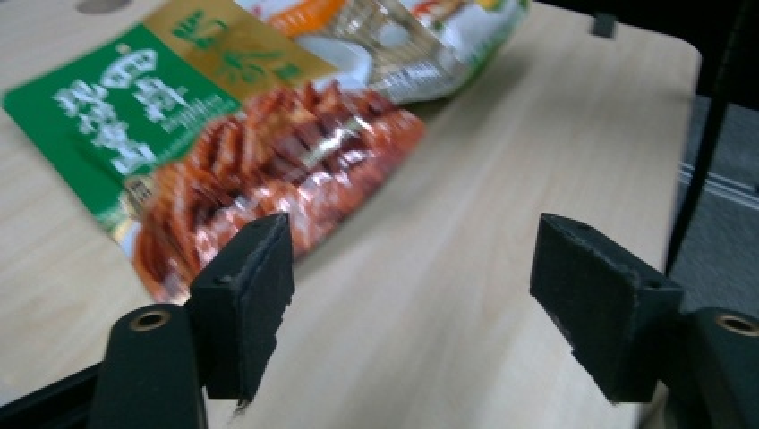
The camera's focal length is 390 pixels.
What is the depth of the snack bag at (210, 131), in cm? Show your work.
True size ≈ 15.9 cm
Edges: (97, 220), (310, 53)
Apparent size = √((310 - 97)² + (220 - 53)²) = 271 px
Depth = focal length · true size / apparent size = 390 · 15.9 / 271 = 22.9 cm
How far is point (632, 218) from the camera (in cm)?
22.6
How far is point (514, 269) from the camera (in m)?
0.204
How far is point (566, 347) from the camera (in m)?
0.179
